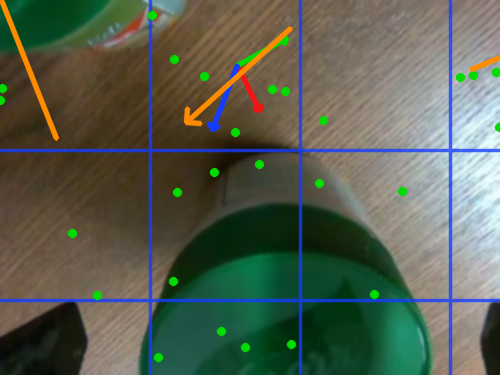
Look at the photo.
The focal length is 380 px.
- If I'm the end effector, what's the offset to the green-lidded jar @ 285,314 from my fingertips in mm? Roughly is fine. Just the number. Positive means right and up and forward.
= (0, 13, -11)
